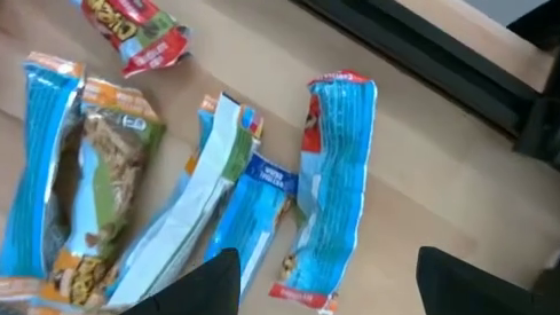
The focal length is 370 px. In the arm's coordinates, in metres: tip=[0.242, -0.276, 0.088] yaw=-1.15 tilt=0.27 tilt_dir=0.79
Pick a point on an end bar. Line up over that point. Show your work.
End bar: at (333, 184)
Spot straight below the gripper: (339, 225)
Offset right in the image ≈ -0.003 m
Offset up in the image ≈ 0.020 m
Image right, in the arm's axes = (cos(yaw), sin(yaw)) = (cos(-1.15), sin(-1.15)) = (0.408, -0.913)
Image up, in the arm's axes = (-sin(yaw), cos(yaw)) = (0.913, 0.408)
Move = offset right * image right + offset up * image up = -0.003 * (0.408, -0.913) + 0.020 * (0.913, 0.408) = (0.017, 0.011) m
Target = tip + move = (0.242, -0.276) + (0.017, 0.011) = (0.259, -0.265) m
Distance to move = sqrt(0.017^2 + 0.011^2) = 0.02025 m
Lined up before moving (within 0.02 m)? 0.02025 >= 0.02, so no
